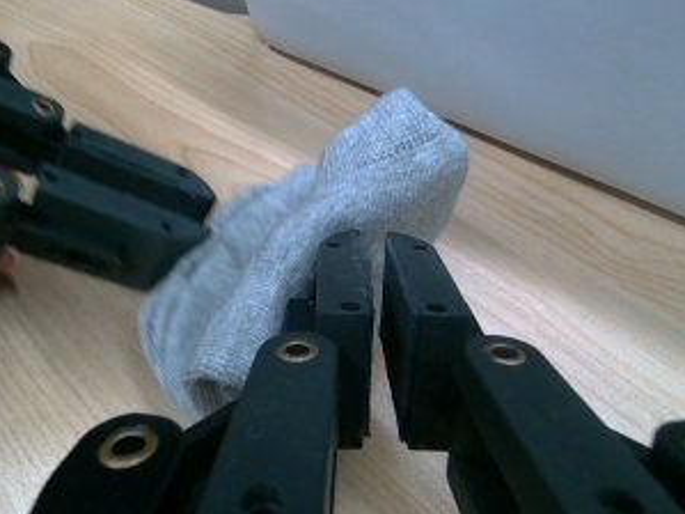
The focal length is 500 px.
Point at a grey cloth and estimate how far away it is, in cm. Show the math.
Pixel: (383, 182)
Edge pixels: (152, 363), (450, 126)
Size in pixels = sqrt((450 - 152)^2 + (363 - 126)^2) = 381 px
Actual size: about 7.9 cm
Distance from the camera = focal length * actual size / size in pixels = 500 * 7.9 / 381 = 10.4 cm
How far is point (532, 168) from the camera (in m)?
0.168
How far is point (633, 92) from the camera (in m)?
0.131
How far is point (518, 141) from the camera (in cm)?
16.6
